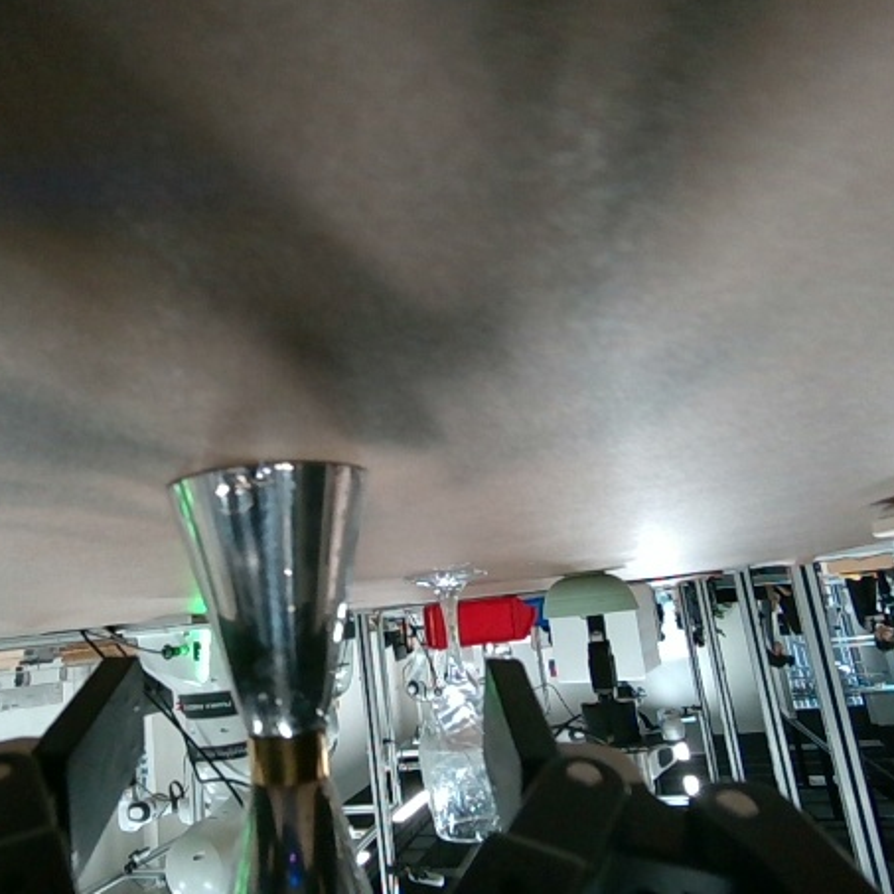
<question>What's the camera's distance to the metal jigger located at (267, 527) (centimetres)? Format: JSON</question>
<answer>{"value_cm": 14.2}</answer>
<question>How far up or down in the gripper frame must the TCP shift to be aligned with the metal jigger located at (267, 527) (centimetres)? Format: JSON Count up as positive.</question>
<answer>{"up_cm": 4.6}</answer>
<question>To get my fingers lined up with the metal jigger located at (267, 527), which way and how far do I move sideways (centimetres)? Format: JSON Use signs: + is right.</question>
<answer>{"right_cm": -0.7}</answer>
